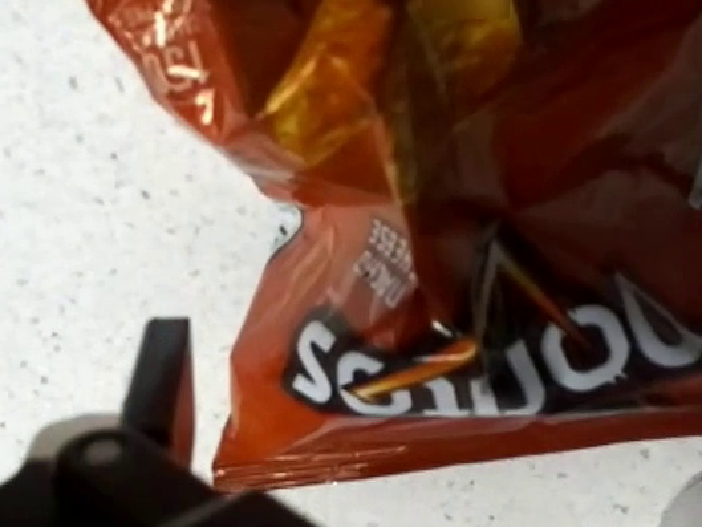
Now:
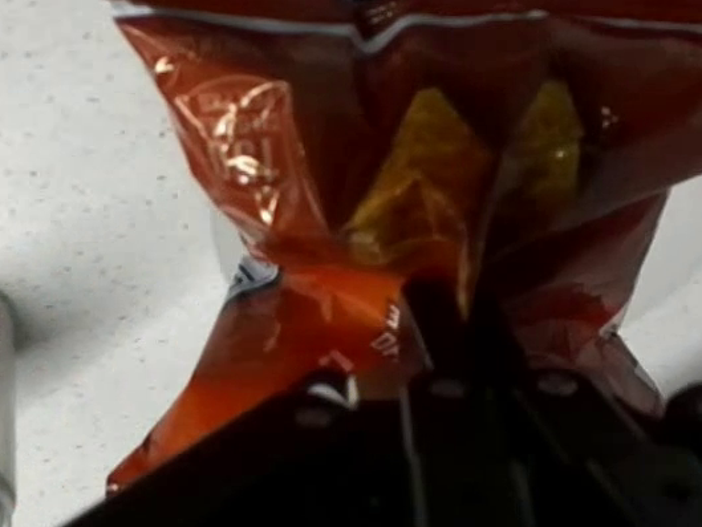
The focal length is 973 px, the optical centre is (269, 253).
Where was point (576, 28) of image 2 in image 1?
moved
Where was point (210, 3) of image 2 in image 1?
moved
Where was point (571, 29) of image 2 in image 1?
moved
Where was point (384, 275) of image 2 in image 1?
moved
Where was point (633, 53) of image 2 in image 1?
moved
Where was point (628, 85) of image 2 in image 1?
moved
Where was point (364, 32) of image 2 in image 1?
moved
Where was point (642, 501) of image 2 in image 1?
on the gripper
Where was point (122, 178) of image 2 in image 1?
out of view
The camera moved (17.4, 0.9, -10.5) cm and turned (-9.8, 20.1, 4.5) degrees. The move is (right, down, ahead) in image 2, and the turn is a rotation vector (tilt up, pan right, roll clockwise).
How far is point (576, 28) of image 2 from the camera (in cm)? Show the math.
In image 1: it moved, so can't triangulate
Estimated depth ≈ 14.3 cm
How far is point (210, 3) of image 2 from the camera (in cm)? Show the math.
In image 1: it moved, so can't triangulate
Estimated depth ≈ 14.6 cm
